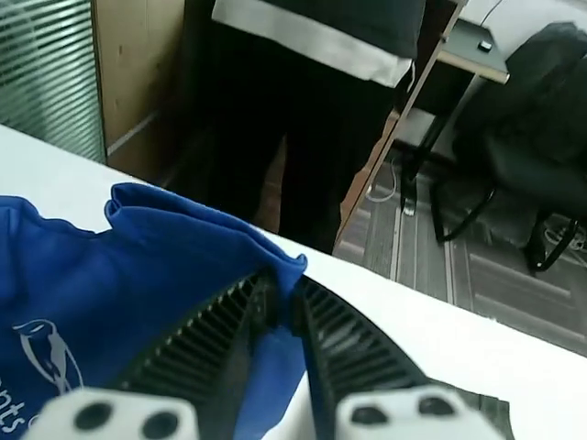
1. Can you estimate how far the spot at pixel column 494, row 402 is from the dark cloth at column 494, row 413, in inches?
0.5 in.
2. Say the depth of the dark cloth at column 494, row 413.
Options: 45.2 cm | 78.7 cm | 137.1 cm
45.2 cm
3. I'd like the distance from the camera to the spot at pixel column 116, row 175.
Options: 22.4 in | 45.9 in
22.4 in
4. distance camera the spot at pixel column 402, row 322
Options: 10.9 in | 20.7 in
20.7 in
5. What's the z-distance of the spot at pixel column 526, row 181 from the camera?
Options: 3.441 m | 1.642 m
1.642 m
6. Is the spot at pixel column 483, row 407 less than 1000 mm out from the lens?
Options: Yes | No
Yes
